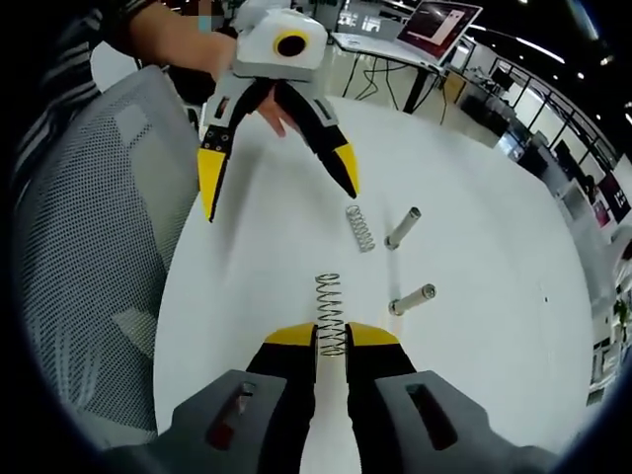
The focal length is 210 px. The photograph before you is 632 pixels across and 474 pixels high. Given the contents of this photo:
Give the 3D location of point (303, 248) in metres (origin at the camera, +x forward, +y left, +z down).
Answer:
(0.202, 0.020, 0.015)

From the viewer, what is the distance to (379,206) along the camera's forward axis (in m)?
0.25

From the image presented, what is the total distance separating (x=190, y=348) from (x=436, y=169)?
42.6 cm

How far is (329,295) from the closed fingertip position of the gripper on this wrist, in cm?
5.5

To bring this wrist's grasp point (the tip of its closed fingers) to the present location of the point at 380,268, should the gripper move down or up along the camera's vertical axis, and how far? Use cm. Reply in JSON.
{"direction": "up", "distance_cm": 2.7}

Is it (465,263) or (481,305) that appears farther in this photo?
(465,263)

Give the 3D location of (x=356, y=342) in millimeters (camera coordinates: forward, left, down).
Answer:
(84, -15, 49)

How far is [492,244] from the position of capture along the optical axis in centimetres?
25.1

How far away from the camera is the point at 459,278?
209mm

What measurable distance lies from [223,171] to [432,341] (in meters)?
0.23

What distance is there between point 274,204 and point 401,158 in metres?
0.23

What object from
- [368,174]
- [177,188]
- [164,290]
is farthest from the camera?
[368,174]

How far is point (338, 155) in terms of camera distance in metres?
0.17

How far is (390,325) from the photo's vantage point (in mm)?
172

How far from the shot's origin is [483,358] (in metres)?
0.15

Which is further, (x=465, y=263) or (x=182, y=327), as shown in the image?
(x=465, y=263)

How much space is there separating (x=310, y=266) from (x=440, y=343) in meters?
0.15

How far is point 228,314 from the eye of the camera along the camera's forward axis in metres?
0.16

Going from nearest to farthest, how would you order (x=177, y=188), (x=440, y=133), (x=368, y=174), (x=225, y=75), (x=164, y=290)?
(x=225, y=75) < (x=164, y=290) < (x=177, y=188) < (x=368, y=174) < (x=440, y=133)

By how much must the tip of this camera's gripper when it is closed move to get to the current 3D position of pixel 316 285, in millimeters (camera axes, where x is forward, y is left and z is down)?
(58, 11, -15)

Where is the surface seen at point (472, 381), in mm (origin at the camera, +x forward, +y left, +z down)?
(141, -163, 163)

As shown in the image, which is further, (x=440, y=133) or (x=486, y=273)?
(x=440, y=133)

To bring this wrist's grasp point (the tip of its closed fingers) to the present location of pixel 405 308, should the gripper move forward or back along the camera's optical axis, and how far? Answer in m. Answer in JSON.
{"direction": "forward", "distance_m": 0.037}

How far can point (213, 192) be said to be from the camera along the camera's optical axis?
0.12m

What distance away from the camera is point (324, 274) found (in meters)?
0.19

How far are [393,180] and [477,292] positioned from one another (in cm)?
19.2

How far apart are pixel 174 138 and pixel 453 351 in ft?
1.30
